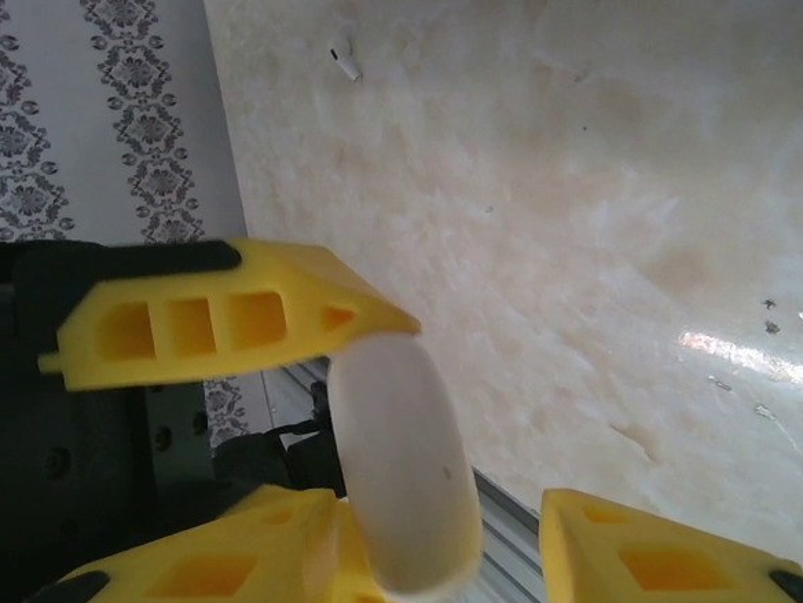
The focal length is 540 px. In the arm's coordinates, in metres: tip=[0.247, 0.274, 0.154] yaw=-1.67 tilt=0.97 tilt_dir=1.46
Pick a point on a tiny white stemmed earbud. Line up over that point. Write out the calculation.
Tiny white stemmed earbud: at (347, 62)
Going straight down, the gripper lands at: (439, 514)
Error right in the image ≈ -0.283 m
Error up in the image ≈ 0.067 m
Image right, in the arm's axes = (cos(yaw), sin(yaw)) = (cos(-1.67), sin(-1.67)) = (-0.099, -0.995)
Image up, in the arm's axes = (-sin(yaw), cos(yaw)) = (0.995, -0.099)
Move = error right * image right + error up * image up = -0.283 * (-0.099, -0.995) + 0.067 * (0.995, -0.099) = (0.095, 0.275) m
New position = tip + move = (0.247, 0.274) + (0.095, 0.275) = (0.342, 0.549) m
Distance to move = sqrt(0.095^2 + 0.275^2) = 0.291 m
Lined up to begin with (within 0.02 m)? 0.291 >= 0.02, so no
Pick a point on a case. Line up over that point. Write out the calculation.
Case: at (402, 470)
Going straight down, the gripper lands at: (439, 514)
Error right in the image ≈ -0.003 m
Error up in the image ≈ 0.011 m
Image right, in the arm's axes = (cos(yaw), sin(yaw)) = (cos(-1.67), sin(-1.67)) = (-0.099, -0.995)
Image up, in the arm's axes = (-sin(yaw), cos(yaw)) = (0.995, -0.099)
Move = error right * image right + error up * image up = -0.003 * (-0.099, -0.995) + 0.011 * (0.995, -0.099) = (0.011, 0.002) m
New position = tip + move = (0.247, 0.274) + (0.011, 0.002) = (0.258, 0.276) m
Distance to move = sqrt(0.011^2 + 0.002^2) = 0.011 m
Lined up to begin with (within 0.02 m)? 0.011 < 0.02, so yes
